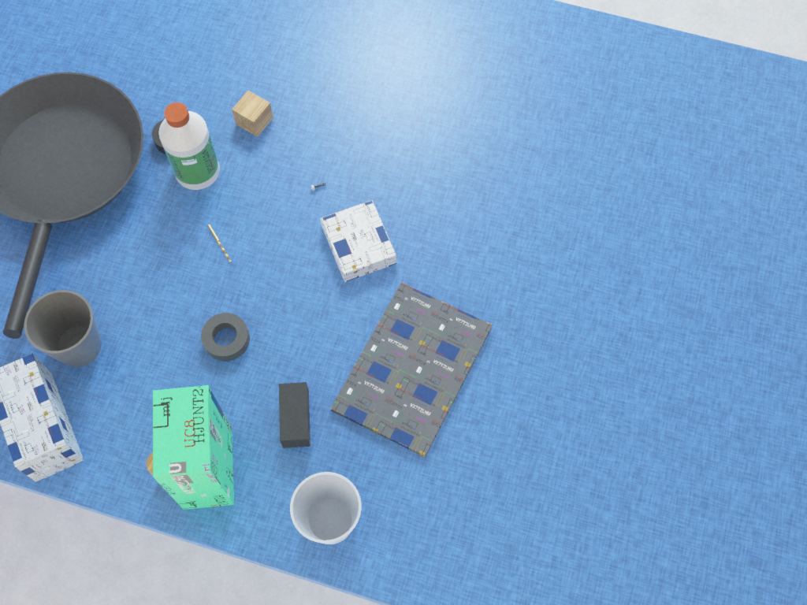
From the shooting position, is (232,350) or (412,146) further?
(412,146)

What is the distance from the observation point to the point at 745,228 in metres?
1.44

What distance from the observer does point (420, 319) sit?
4.535 feet

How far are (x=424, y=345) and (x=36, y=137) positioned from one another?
0.63 meters

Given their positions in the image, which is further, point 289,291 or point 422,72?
point 422,72

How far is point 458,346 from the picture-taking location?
1.37m

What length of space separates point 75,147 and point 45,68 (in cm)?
15.0

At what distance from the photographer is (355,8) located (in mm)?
1592

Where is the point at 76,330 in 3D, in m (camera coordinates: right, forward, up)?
(-0.427, 1.388, -0.037)

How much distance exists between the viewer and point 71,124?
151.2 cm

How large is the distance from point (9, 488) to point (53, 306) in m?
0.87

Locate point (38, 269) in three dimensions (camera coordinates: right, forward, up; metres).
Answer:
(-0.473, 1.374, 0.043)

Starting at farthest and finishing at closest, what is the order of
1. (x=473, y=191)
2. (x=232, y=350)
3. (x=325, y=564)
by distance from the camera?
(x=473, y=191) > (x=232, y=350) > (x=325, y=564)

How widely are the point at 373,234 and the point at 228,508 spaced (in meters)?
0.40

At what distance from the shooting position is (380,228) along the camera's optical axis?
141.7cm

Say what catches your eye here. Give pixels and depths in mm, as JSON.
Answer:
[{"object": "cube", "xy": [252, 113], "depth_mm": 1476}, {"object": "cup", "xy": [64, 328], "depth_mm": 1382}]

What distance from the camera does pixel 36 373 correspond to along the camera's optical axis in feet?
4.23

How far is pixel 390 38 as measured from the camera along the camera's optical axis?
5.153 ft
